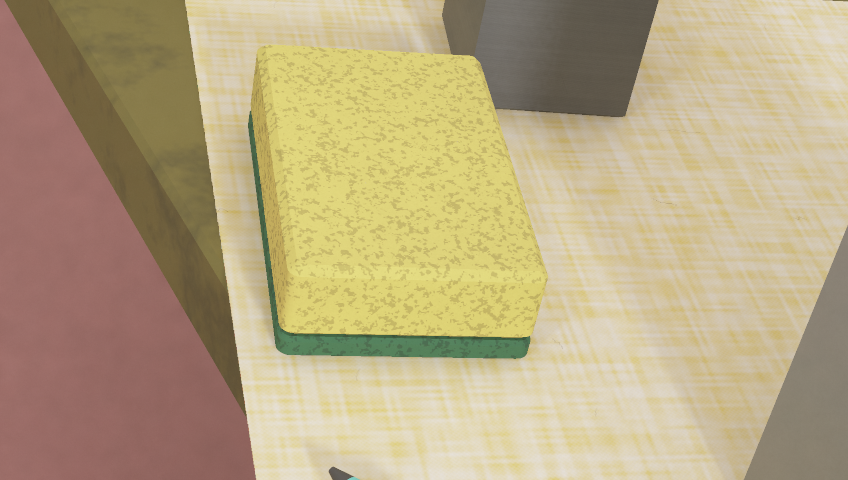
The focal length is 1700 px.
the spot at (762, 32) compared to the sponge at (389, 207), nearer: the sponge at (389, 207)
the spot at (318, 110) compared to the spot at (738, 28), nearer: the spot at (318, 110)
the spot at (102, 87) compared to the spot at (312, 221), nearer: the spot at (312, 221)
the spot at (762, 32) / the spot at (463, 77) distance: 0.14m
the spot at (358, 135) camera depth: 0.42m
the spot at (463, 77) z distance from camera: 0.45m
